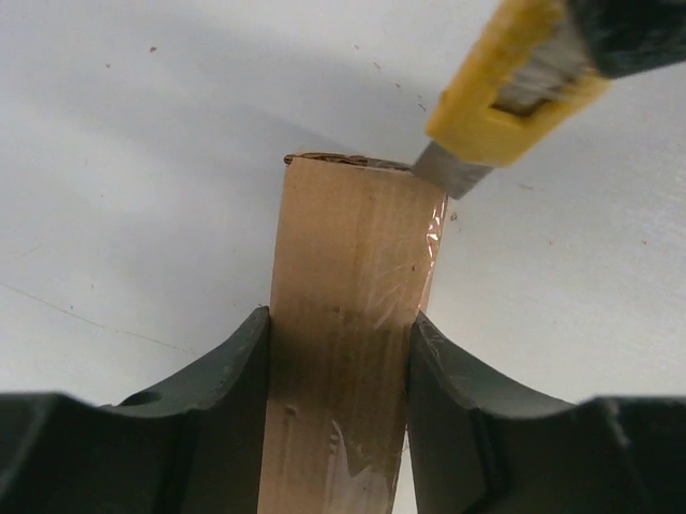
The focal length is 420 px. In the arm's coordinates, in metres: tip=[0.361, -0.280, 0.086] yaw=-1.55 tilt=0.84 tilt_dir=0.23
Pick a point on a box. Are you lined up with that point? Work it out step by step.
Box: pixel (348, 257)
Where the gripper would land if it went straight down: (341, 309)
Offset right in the picture ≈ 0.007 m
Offset up in the picture ≈ 0.020 m
Picture right, in the arm's axes = (cos(yaw), sin(yaw)) = (cos(-1.55), sin(-1.55)) = (0.021, -1.000)
Picture up, in the arm's axes = (-sin(yaw), cos(yaw)) = (1.000, 0.021)
Move = offset right × picture right + offset up × picture up = 0.007 × (0.021, -1.000) + 0.020 × (1.000, 0.021) = (0.020, -0.007) m
Goal = tip + move = (0.361, -0.280) + (0.020, -0.007) = (0.381, -0.287) m
Length of the move = √(0.020² + (-0.007)²) = 0.021 m
Lined up (within 0.02 m)? 0.021 ≥ 0.02, so no
